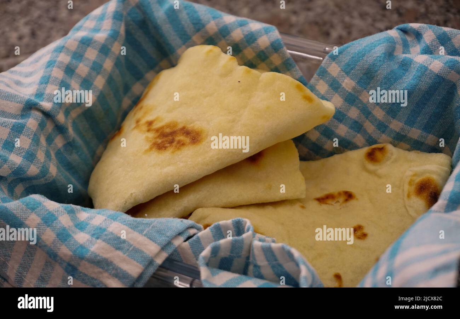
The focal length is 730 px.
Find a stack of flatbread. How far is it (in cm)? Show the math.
Pixel: (259, 167)
Edges: (121, 125), (425, 211)
Apparent size = sqrt((425 - 121)**2 + (211 - 125)**2) = 316 px
Actual size ~ 19.7 cm
Depth = focal length * actual size / apparent size = 730 * 19.7 / 316 = 45.5 cm
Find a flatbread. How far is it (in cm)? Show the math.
Pixel: (348, 208)
Edges: (191, 219), (449, 173)
Apparent size = sqrt((449 - 191)**2 + (219 - 173)**2) = 262 px
Actual size ~ 16.2 cm
Depth = focal length * actual size / apparent size = 730 * 16.2 / 262 = 45.1 cm
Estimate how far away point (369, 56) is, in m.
0.479
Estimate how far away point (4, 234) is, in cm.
40.5
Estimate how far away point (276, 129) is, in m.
0.439
